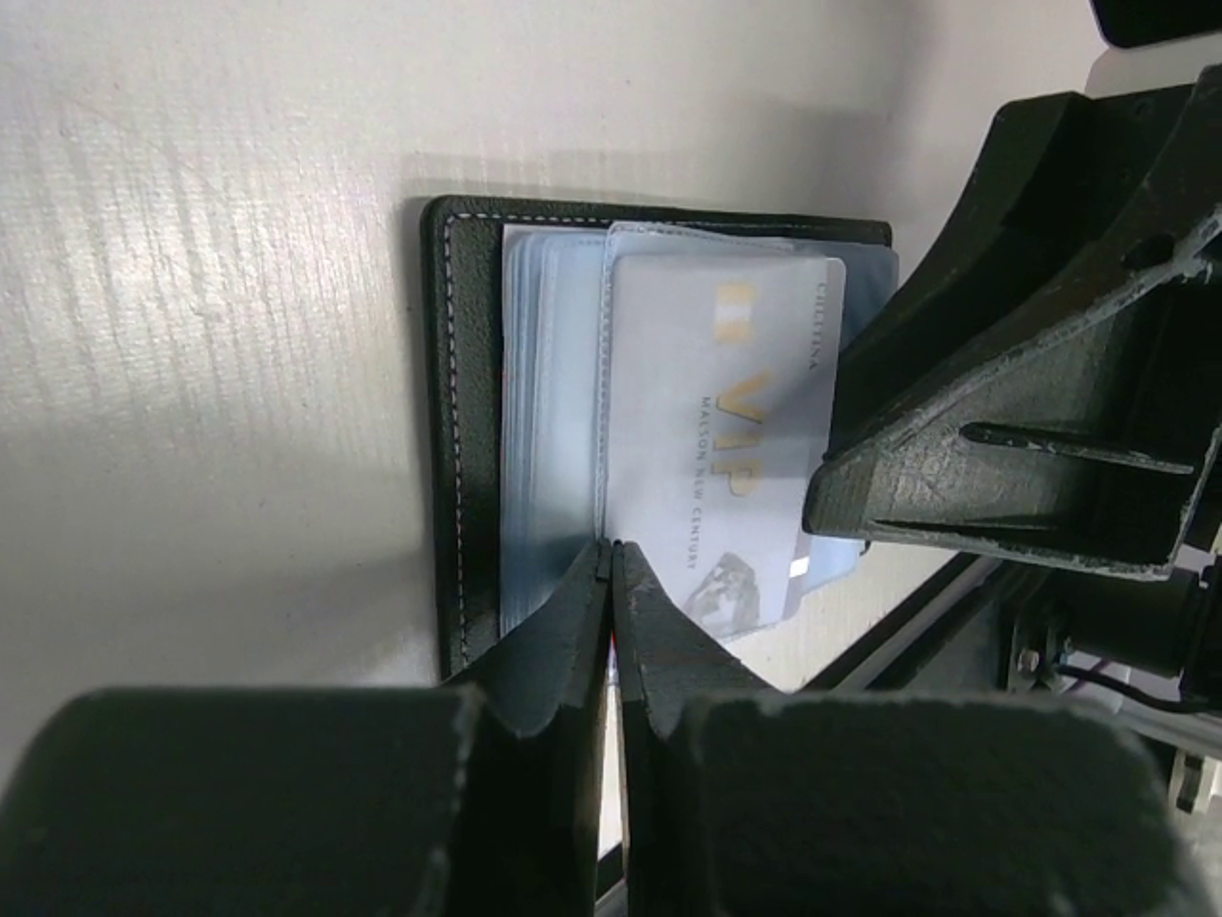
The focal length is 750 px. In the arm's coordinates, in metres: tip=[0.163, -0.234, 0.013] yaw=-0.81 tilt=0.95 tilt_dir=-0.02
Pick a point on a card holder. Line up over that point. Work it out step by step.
Card holder: pixel (461, 228)
Going straight down, the gripper lands at: (571, 543)
Gap right in the image ≈ -0.026 m
Gap up in the image ≈ 0.062 m
Image right, in the arm's axes = (cos(yaw), sin(yaw)) = (cos(-0.81), sin(-0.81)) = (0.689, -0.724)
Image up, in the arm's axes = (-sin(yaw), cos(yaw)) = (0.724, 0.689)
Move = gap right × image right + gap up × image up = -0.026 × (0.689, -0.724) + 0.062 × (0.724, 0.689) = (0.027, 0.062) m
New position = tip + move = (0.163, -0.234) + (0.027, 0.062) = (0.190, -0.172) m
Distance to move = √(0.027² + 0.062²) = 0.068 m
Lined up before the move (within 0.02 m)? 0.068 ≥ 0.02, so no
